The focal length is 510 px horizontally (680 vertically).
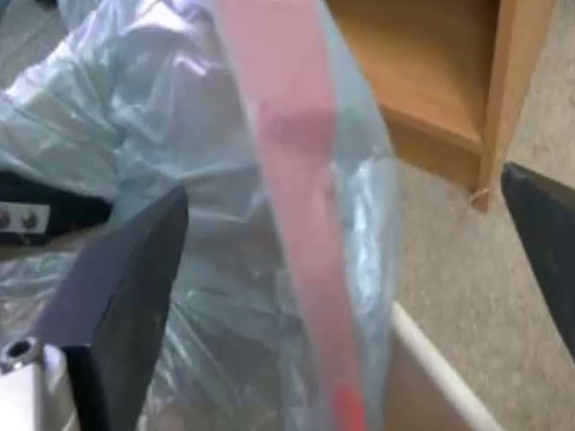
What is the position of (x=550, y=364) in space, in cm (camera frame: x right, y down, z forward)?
(23.0, 9.7, 43.9)

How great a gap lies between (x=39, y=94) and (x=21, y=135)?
0.015m

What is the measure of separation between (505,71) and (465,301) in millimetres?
165

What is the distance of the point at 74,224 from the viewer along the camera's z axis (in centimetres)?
21.8

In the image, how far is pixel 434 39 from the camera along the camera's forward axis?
55.9cm

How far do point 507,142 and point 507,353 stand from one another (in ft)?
0.599

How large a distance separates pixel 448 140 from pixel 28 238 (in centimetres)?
40.2

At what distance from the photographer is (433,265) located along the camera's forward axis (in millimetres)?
502

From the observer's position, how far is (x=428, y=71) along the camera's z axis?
21.12 inches

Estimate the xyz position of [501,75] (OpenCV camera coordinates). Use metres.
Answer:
(0.192, -0.094, 0.437)

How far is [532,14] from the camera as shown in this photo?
48.4cm

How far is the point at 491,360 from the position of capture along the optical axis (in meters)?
0.450

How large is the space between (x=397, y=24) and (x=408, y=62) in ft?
0.179

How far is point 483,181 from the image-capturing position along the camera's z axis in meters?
0.510

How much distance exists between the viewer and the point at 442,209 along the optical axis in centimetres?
52.9

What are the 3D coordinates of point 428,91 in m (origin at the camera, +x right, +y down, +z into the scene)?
(0.150, -0.100, 0.523)

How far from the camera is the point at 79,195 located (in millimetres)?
213

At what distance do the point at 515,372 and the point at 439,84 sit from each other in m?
0.226
